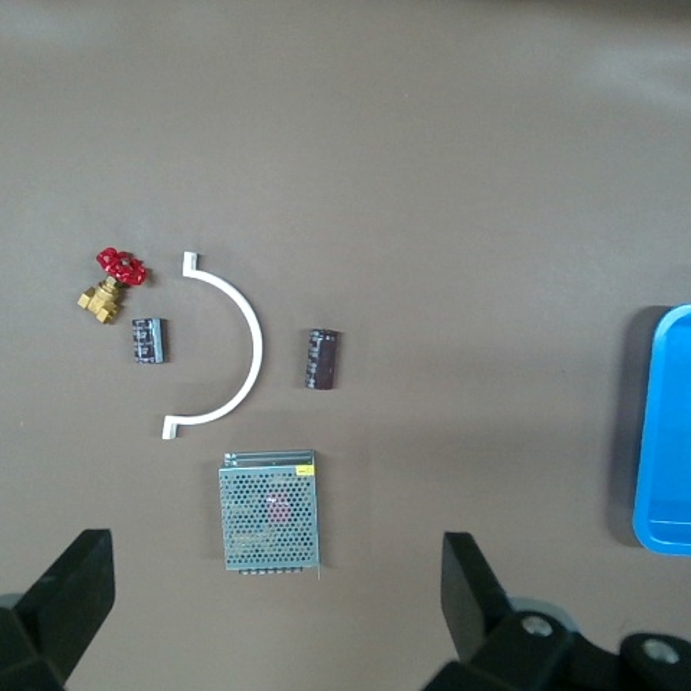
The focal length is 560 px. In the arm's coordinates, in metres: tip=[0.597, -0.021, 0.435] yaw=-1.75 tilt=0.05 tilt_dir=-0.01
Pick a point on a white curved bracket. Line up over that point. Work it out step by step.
White curved bracket: pixel (190, 272)
Where the gripper would land: (307, 393)
Gap right in the picture ≈ -0.117 m
Gap up in the picture ≈ 0.129 m
Picture right, in the arm's axes = (cos(yaw), sin(yaw)) = (cos(-1.75), sin(-1.75)) = (-0.178, -0.984)
Picture up, in the arm's axes = (-sin(yaw), cos(yaw)) = (0.984, -0.178)
Move = gap right × picture right + gap up × picture up = -0.117 × (-0.178, -0.984) + 0.129 × (0.984, -0.178) = (0.148, 0.092) m
Target = tip + move = (0.597, -0.021) + (0.148, 0.092) = (0.745, 0.071) m
Length of the move = √(0.148² + 0.092²) = 0.174 m
Lined up to begin with (within 0.02 m)? 0.174 ≥ 0.02, so no
